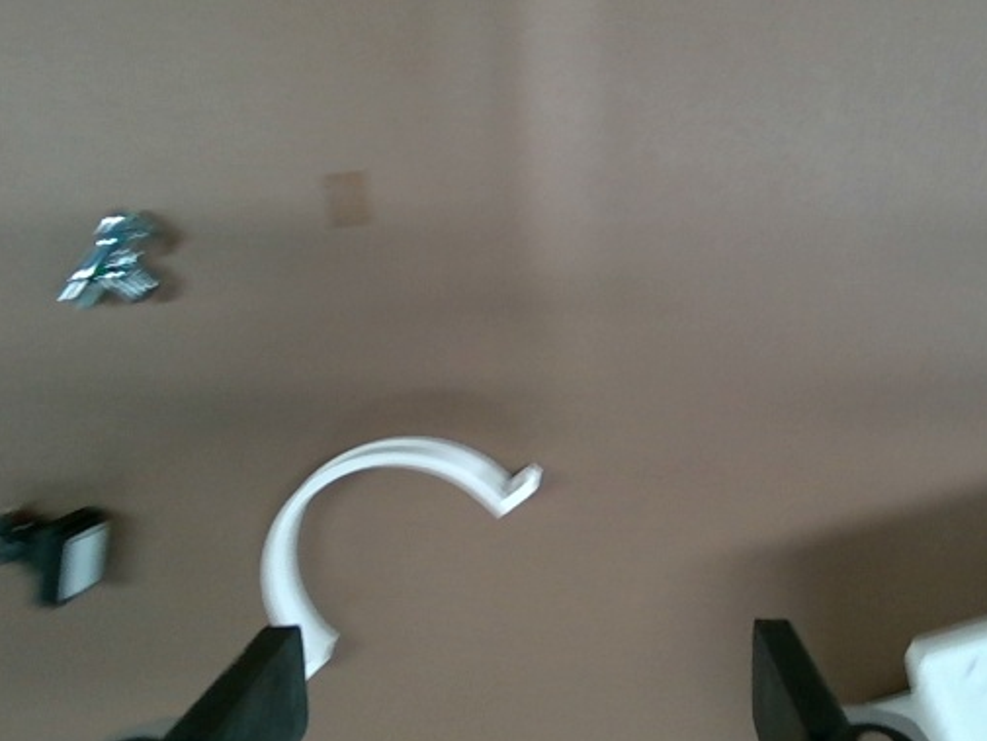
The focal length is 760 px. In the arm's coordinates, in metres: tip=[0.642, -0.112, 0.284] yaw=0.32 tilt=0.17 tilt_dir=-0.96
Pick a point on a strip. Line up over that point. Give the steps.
Strip: pixel (366, 458)
Where the gripper would land: (538, 336)
Offset right in the picture ≈ -0.102 m
Offset up in the picture ≈ -0.065 m
Picture right, in the arm's axes = (cos(yaw), sin(yaw)) = (cos(0.32), sin(0.32)) = (0.949, 0.315)
Picture up, in the arm's axes = (-sin(yaw), cos(yaw)) = (-0.315, 0.949)
Move = offset right × picture right + offset up × picture up = -0.102 × (0.949, 0.315) + (-0.065) × (-0.315, 0.949) = (-0.076, -0.094) m
Target = tip + move = (0.642, -0.112) + (-0.076, -0.094) = (0.566, -0.206) m
Length of the move = √((-0.076)² + (-0.094)²) = 0.121 m
Lined up to begin with (within 0.02 m)? 0.121 ≥ 0.02, so no
